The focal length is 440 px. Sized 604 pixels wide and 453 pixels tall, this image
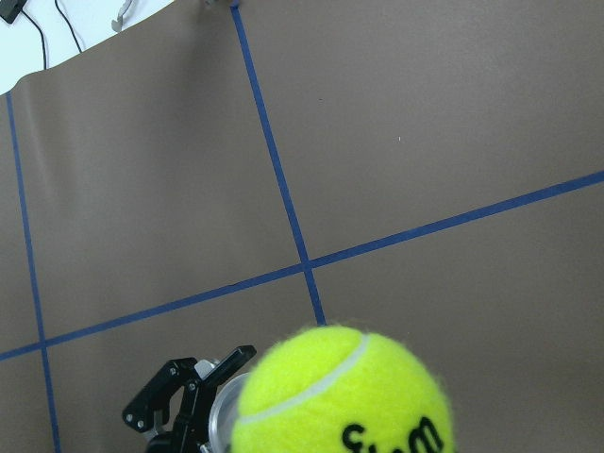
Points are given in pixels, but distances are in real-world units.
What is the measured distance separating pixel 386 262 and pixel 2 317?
0.566 m

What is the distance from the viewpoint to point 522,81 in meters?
0.454

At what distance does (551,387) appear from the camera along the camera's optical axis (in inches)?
16.39

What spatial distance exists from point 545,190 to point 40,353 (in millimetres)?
673

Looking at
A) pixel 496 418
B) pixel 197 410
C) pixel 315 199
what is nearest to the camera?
pixel 197 410

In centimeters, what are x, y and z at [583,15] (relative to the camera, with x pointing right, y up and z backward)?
(28.8, 21.4, -44.2)

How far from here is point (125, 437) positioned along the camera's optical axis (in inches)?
21.78

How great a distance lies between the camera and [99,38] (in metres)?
0.776

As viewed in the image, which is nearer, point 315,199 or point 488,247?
point 488,247

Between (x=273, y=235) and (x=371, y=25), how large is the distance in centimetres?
27.4

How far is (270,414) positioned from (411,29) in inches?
18.96

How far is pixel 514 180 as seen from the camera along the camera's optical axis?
0.446m

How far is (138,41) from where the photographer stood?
0.615 metres

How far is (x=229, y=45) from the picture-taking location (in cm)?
56.8

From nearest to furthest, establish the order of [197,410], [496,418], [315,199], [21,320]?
[197,410], [496,418], [315,199], [21,320]

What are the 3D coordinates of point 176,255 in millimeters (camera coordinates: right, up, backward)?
(-162, -39, -560)

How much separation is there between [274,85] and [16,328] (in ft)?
1.662

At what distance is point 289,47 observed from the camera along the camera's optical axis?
21.32 inches

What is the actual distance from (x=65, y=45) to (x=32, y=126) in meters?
0.233

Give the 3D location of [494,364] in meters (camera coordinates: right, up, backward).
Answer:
(0.192, -0.139, -0.434)

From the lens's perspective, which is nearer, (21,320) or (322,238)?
(322,238)

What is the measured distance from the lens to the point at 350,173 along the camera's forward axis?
1.643 ft

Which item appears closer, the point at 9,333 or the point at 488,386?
the point at 488,386
